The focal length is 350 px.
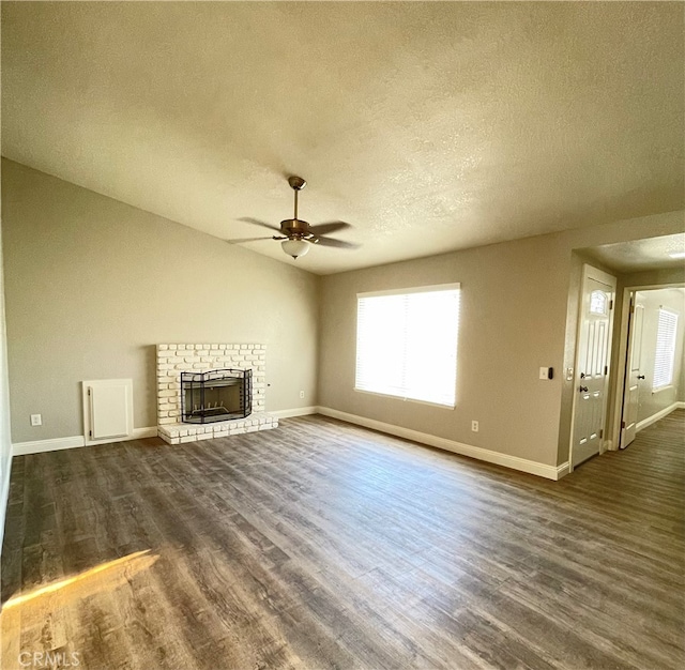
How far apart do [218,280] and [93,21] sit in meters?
3.48

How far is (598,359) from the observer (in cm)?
417

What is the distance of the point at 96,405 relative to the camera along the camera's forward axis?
4391 millimetres

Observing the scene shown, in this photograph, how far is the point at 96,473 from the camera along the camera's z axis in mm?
3529

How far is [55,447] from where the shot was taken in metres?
4.18

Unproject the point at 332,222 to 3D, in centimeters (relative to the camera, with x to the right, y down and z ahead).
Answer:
(-12, -130, 403)

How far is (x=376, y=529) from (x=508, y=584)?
91 centimetres

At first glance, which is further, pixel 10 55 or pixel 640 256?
pixel 640 256

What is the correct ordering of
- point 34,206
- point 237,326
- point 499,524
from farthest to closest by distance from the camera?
point 237,326
point 34,206
point 499,524

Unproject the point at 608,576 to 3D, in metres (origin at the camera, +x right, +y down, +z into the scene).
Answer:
(1.61, 1.46, 2.11)

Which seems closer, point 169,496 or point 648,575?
point 648,575

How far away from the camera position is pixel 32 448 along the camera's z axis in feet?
13.3

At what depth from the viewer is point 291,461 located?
12.9 feet

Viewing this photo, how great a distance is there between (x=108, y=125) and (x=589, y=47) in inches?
136

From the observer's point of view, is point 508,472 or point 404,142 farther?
point 508,472

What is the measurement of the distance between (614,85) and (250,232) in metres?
4.10

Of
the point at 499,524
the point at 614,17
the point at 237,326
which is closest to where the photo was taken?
the point at 614,17

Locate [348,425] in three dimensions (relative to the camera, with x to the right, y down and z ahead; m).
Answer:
(0.09, 1.46, 5.62)

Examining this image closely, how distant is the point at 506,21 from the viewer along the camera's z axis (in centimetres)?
160

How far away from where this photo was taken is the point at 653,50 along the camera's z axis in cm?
161

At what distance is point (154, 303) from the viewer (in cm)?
481

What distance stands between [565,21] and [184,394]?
5228 mm

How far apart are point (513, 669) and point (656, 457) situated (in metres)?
4.24
